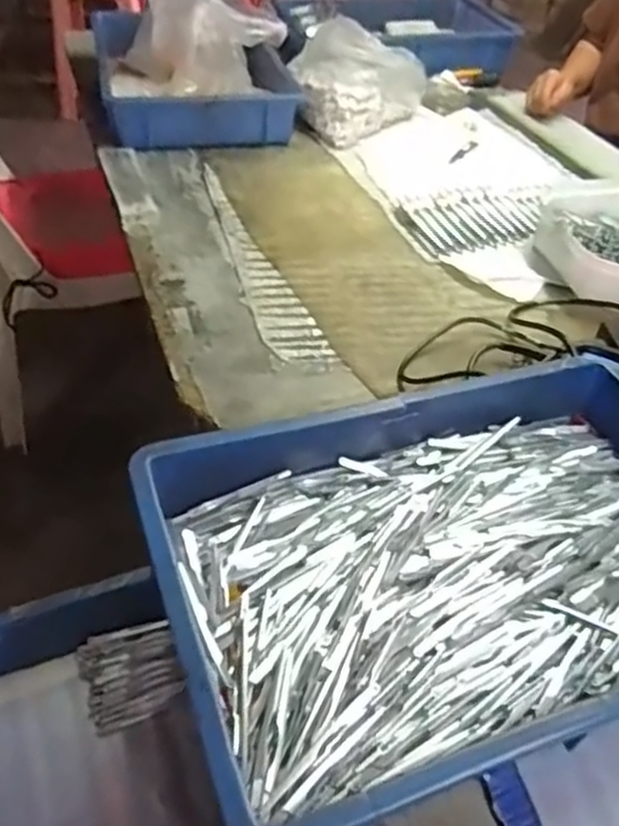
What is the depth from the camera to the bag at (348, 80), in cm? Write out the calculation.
Opposite edges: (296, 55), (408, 119)
Physical size parallel to the image plane ≈ 21.0 cm
Apparent size = sqrt((408 - 296)^2 + (119 - 55)^2) = 129 px
Focal length ≈ 710 px
Depth = focal length * physical size / apparent size = 710 * 21.0 / 129 = 115.6 cm
